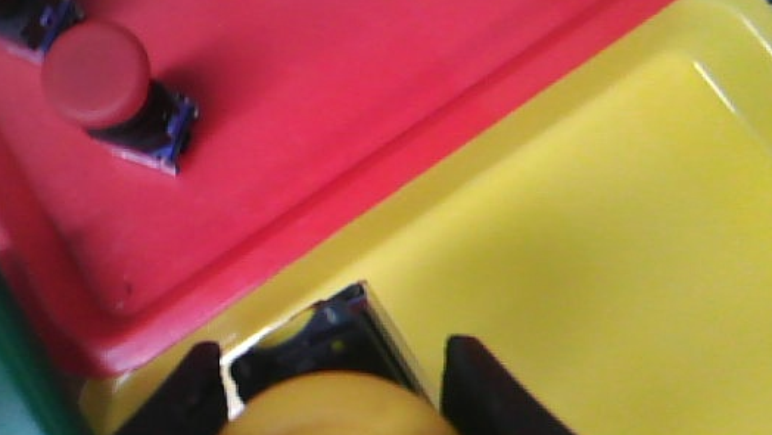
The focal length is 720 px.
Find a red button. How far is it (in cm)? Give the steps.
Location: (95, 71)
Opposite edges: (60, 36), (136, 112)
Span in pixels = sqrt((136 - 60)**2 + (112 - 36)**2) = 107 px
Real span ~ 4.0 cm
Distance = focal length * real span / span in pixels = 720 * 4.0 / 107 = 26.9 cm
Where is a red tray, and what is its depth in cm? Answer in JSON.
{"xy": [330, 2], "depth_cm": 34.5}
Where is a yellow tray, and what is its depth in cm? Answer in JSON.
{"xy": [616, 236], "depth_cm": 31.3}
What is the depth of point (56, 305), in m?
0.284
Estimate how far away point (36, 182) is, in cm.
33.1
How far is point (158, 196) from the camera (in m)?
0.328
